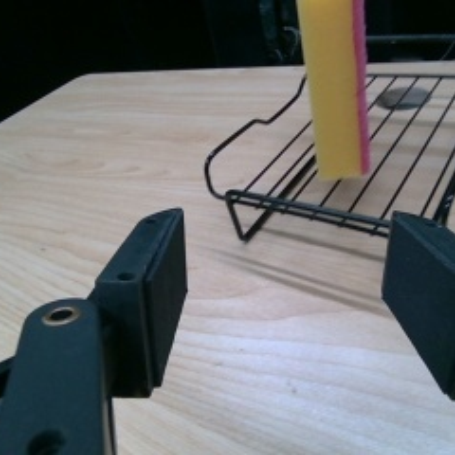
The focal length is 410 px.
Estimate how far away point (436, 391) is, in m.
0.175
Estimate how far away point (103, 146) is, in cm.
44.7
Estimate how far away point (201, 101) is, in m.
0.485
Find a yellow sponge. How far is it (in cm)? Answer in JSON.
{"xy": [330, 18], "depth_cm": 18.8}
